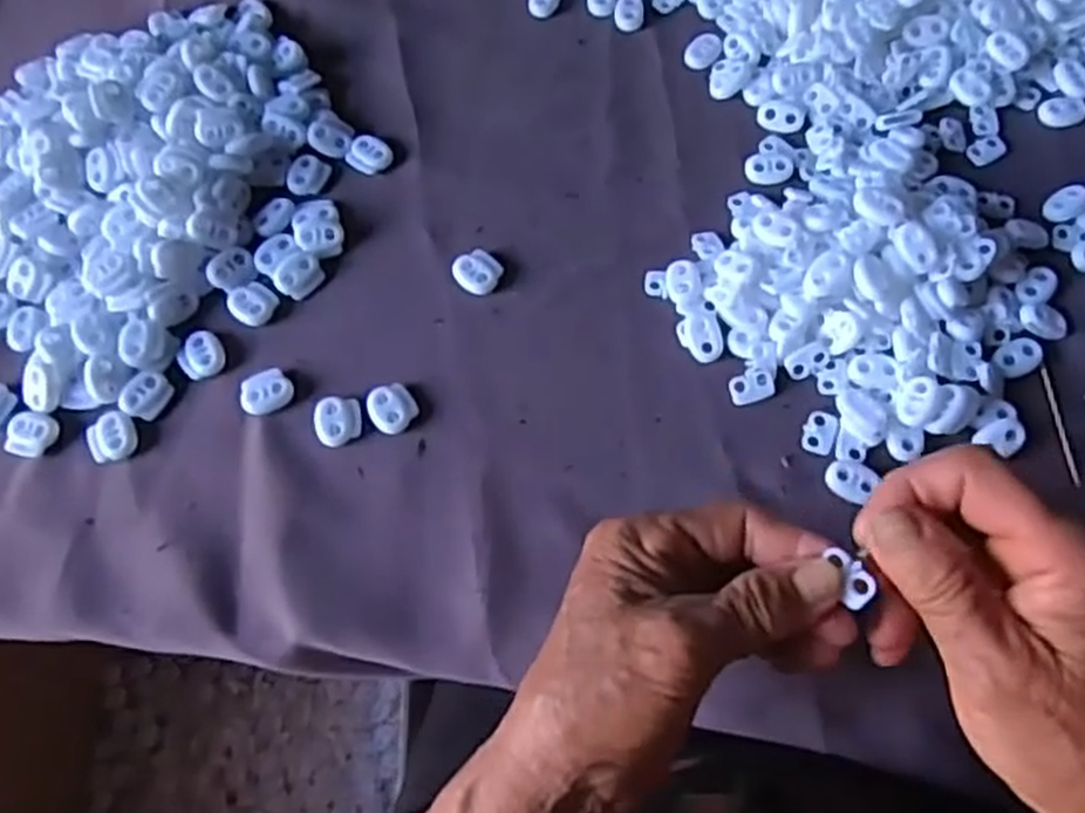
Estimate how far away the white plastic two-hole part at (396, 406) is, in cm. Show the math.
Edges: (366, 408), (419, 408)
Physical size ≈ 2.3 cm
Apparent size = 419 − 366 = 53 px
Focal length ≈ 910 px
Depth = focal length × physical size ÷ apparent size = 910 × 2.3 ÷ 53 = 39.5 cm
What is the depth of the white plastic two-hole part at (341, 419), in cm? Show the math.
Edges: (336, 396), (336, 448)
Physical size ≈ 2.2 cm
Apparent size = 448 − 396 = 52 px
Depth = focal length × physical size ÷ apparent size = 910 × 2.2 ÷ 52 = 38.5 cm
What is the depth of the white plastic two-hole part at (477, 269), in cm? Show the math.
Edges: (459, 255), (495, 290)
Physical size ≈ 2.3 cm
Apparent size = √((495 − 459)² + (290 − 255)²) = 50 px
Depth = focal length × physical size ÷ apparent size = 910 × 2.3 ÷ 50 = 41.9 cm
